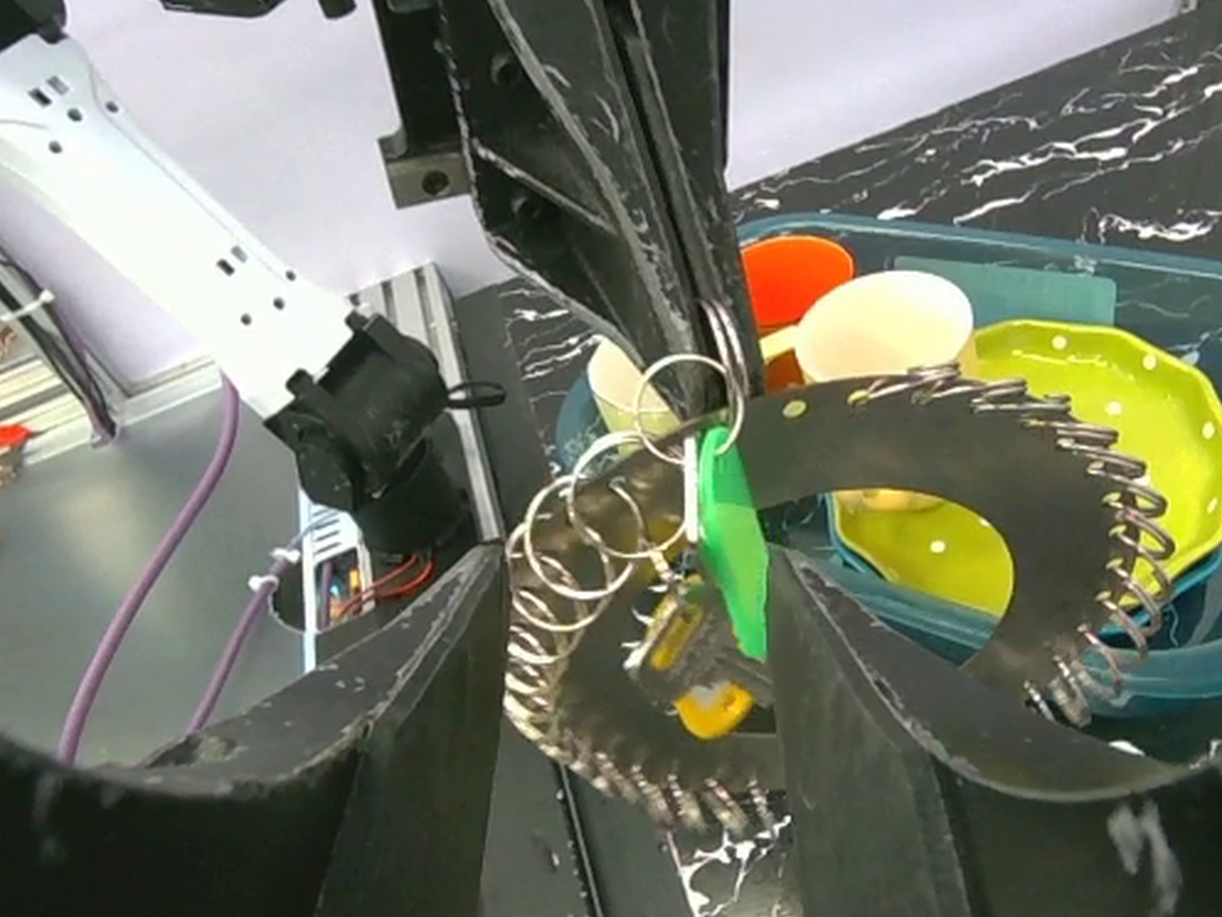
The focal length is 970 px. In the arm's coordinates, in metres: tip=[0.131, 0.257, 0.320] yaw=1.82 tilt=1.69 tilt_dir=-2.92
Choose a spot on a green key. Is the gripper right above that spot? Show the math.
Green key: pixel (732, 550)
Where the gripper would land: (702, 724)
Offset right in the picture ≈ 0.014 m
Offset up in the picture ≈ 0.009 m
Picture right, in the arm's axes = (cos(yaw), sin(yaw)) = (cos(1.82), sin(1.82)) = (-0.247, 0.969)
Picture up, in the arm's axes = (-sin(yaw), cos(yaw)) = (-0.969, -0.247)
Move = offset right × picture right + offset up × picture up = 0.014 × (-0.247, 0.969) + 0.009 × (-0.969, -0.247) = (-0.012, 0.011) m
Target = tip + move = (0.131, 0.257) + (-0.012, 0.011) = (0.119, 0.268) m
Distance to move = √((-0.012)² + 0.011²) = 0.016 m
Lined up (within 0.02 m)? 0.016 < 0.02, so yes
